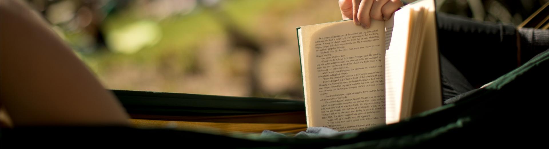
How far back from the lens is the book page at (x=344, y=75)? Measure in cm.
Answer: ~66 centimetres
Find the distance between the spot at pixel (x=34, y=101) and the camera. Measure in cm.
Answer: ~44 centimetres
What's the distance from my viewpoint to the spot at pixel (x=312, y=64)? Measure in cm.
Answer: ~68 centimetres
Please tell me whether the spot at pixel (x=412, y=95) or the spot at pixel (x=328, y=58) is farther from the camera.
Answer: The spot at pixel (x=328, y=58)
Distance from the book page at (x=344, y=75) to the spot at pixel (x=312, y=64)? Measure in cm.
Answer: ~5 centimetres
